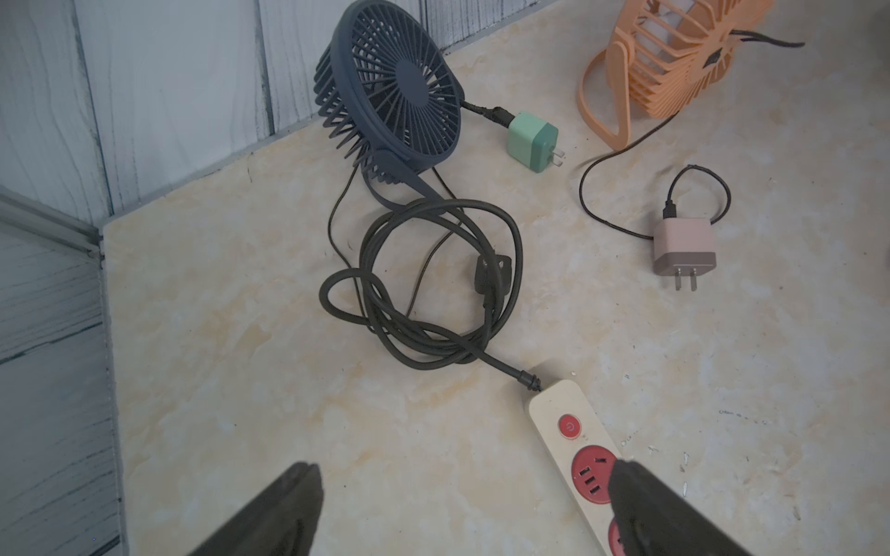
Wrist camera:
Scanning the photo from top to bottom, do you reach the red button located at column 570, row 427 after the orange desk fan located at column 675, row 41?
Yes
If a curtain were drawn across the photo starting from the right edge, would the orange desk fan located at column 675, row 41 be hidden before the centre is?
Yes
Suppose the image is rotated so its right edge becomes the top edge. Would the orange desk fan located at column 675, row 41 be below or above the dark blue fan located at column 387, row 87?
Above
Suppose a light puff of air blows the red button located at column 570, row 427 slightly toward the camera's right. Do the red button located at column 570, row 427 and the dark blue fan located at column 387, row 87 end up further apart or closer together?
Further apart
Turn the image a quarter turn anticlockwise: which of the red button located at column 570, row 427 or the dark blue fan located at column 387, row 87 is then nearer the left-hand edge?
The dark blue fan
